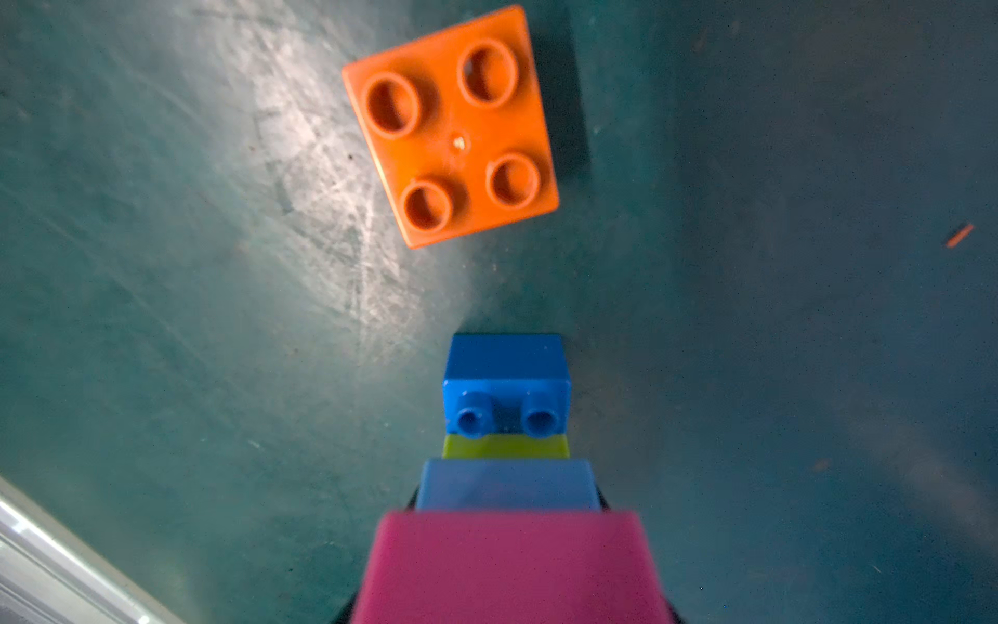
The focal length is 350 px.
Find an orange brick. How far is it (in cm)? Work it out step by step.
Position in the image: (445, 96)
Endpoints: (374, 161), (542, 105)
Span in the image = √((542 − 374)² + (161 − 105)²) = 177 px
Actual span ≈ 3.3 cm
Depth = focal length × actual span / span in the image = 350 × 3.3 / 177 = 6.5 cm
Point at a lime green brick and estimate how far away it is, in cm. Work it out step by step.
Position in the image: (500, 445)
Endpoints: (443, 446), (568, 446)
Span in the image = 568 − 443 = 125 px
Actual span ≈ 3.1 cm
Depth = focal length × actual span / span in the image = 350 × 3.1 / 125 = 8.7 cm
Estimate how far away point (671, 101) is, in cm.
7.8
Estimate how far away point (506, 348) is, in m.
0.097
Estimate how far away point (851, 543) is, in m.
0.146
